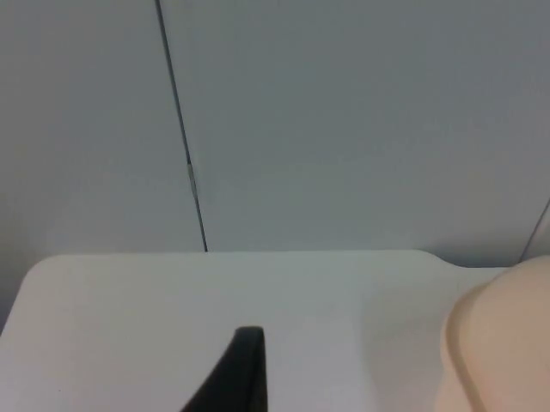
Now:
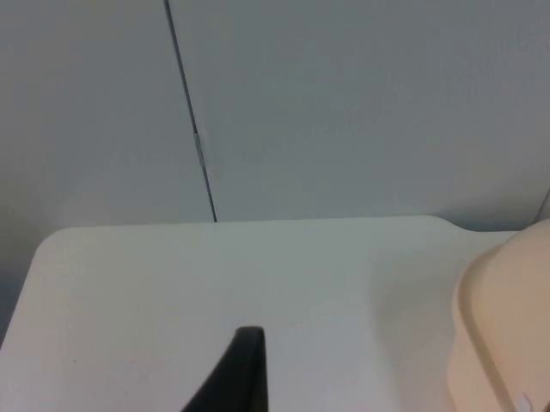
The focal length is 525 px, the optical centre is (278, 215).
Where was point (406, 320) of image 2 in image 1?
[394, 355]
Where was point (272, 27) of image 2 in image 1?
[267, 65]
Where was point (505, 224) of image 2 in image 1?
[493, 261]
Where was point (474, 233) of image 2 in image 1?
[463, 269]
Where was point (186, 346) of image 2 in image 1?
[172, 377]
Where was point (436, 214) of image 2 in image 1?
[426, 249]
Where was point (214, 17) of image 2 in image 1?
[211, 53]
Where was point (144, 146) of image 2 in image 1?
[138, 175]
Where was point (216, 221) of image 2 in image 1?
[206, 251]
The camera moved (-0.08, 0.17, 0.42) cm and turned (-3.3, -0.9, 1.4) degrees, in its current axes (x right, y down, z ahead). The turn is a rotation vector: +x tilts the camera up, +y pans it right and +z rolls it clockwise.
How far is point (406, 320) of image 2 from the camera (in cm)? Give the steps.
In image 1: (394, 355)
Lens distortion: small
With the camera's turn undone = (394, 355) rotated by (3.3, 0.9, -1.4) degrees = (404, 321)
Shift in x = 404 − 406 = -2 px, too small to triangulate
Estimated depth ≈ 55.2 cm
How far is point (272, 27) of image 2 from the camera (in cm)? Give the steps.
In image 1: (267, 65)
Lens distortion: small
With the camera's turn undone = (267, 65) rotated by (3.3, 0.9, -1.4) degrees = (271, 32)
Shift in y = 32 − 27 = 5 px, too small to triangulate
Estimated depth ≈ 44.9 cm
